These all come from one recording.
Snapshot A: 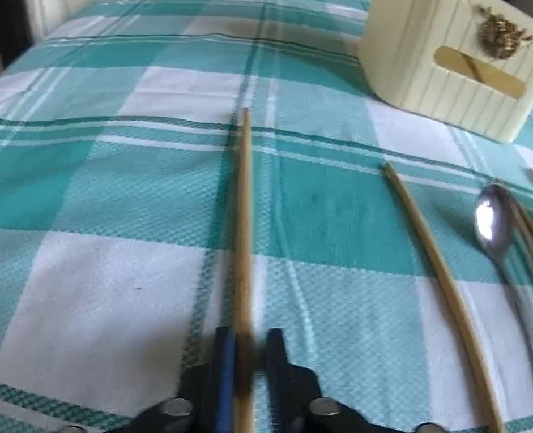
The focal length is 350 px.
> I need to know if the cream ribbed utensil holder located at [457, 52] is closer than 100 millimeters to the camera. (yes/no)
no
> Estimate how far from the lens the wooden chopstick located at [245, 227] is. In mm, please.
approx. 157 millimeters
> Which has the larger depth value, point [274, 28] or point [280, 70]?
point [274, 28]
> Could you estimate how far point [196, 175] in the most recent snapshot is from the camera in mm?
approx. 181 millimeters
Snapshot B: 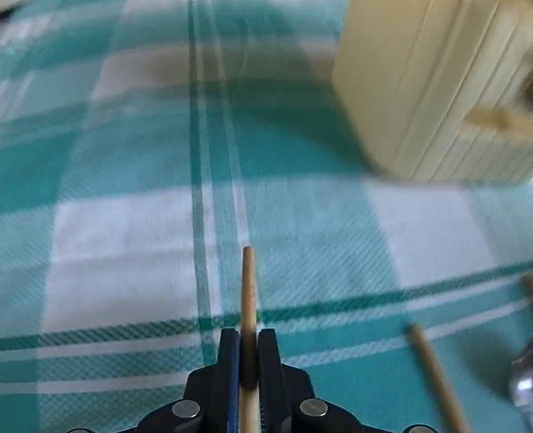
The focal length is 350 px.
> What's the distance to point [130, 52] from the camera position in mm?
approx. 274 millimeters
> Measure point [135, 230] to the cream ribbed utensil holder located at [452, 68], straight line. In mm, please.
approx. 176 millimeters
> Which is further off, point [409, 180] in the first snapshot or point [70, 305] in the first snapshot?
point [409, 180] in the first snapshot
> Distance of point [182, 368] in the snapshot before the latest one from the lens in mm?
approx. 114 millimeters
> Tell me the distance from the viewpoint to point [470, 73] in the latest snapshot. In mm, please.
approx. 137 millimeters
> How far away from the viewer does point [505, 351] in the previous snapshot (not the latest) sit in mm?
approx. 134 millimeters
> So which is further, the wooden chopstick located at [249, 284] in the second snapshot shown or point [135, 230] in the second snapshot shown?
point [135, 230] in the second snapshot shown
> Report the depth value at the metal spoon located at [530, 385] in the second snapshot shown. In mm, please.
approx. 128 millimeters
